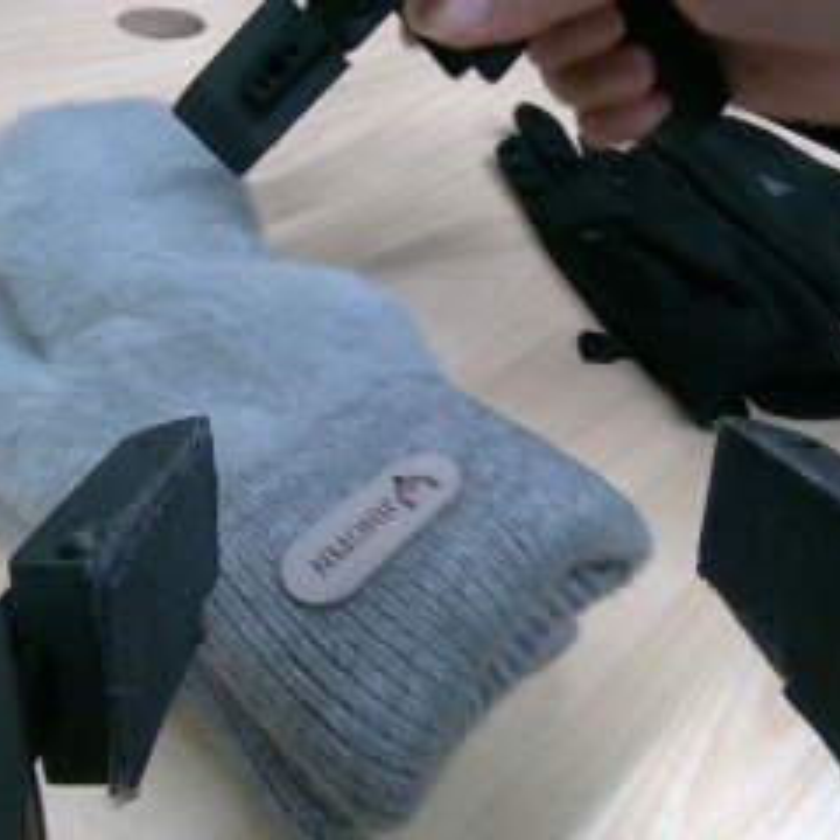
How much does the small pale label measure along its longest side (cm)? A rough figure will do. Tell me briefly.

I'd put the small pale label at 4 cm.

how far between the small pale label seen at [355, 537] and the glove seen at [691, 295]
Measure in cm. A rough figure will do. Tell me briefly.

Around 22 cm.

